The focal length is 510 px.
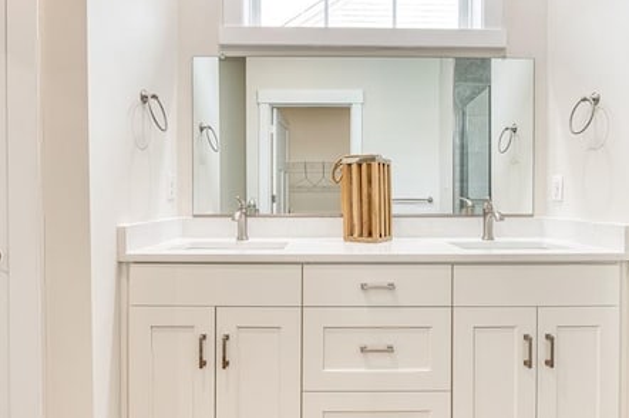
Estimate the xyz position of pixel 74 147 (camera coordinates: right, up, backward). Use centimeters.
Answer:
(-72, 19, -157)

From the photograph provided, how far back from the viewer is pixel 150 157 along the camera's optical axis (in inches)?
82.4

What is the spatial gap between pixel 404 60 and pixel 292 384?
1531 millimetres

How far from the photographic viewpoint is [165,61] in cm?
225

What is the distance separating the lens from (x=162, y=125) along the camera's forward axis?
2.22m

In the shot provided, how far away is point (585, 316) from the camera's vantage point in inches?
68.8

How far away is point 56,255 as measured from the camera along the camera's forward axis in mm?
1578

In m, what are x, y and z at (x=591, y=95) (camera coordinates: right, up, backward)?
(1.11, 0.45, -1.98)

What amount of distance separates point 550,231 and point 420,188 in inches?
24.7

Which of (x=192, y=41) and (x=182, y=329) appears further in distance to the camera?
(x=192, y=41)

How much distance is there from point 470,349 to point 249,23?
5.78 ft

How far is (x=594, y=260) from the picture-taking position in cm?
175

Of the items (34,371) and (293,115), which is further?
(293,115)

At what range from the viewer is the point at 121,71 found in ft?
5.92

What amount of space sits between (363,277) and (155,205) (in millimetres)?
946

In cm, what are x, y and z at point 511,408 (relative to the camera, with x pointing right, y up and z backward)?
(69, -70, -175)

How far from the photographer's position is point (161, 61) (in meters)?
2.20

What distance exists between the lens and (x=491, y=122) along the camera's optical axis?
93.6 inches

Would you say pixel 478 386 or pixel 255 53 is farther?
pixel 255 53

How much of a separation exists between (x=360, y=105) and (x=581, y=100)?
0.95 metres

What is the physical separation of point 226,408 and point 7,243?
2.87 ft
